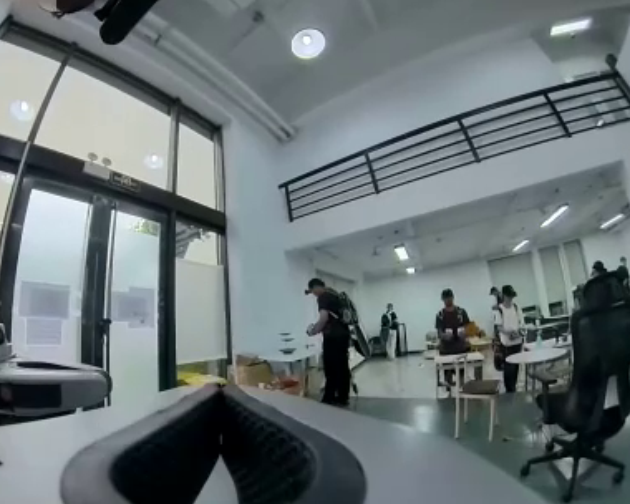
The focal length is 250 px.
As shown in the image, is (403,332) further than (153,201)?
Yes

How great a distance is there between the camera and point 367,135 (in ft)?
13.84

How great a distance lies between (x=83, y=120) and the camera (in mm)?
1720

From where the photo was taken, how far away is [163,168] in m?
2.67

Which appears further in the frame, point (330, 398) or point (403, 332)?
point (403, 332)

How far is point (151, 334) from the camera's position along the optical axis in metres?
2.05

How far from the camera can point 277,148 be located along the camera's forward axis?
4.96 metres

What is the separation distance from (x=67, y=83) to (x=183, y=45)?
1.67 m

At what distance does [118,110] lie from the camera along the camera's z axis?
2152mm

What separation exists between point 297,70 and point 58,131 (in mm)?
4343

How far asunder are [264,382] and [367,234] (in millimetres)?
2776

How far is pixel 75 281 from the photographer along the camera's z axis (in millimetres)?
1442

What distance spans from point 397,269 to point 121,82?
8003mm

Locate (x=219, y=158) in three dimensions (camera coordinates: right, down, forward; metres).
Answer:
(-1.456, -1.548, 3.711)

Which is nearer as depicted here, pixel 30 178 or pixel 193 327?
pixel 30 178

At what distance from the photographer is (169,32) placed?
2.30 m

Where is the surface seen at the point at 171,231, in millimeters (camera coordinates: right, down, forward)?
(-1576, -251, 2474)
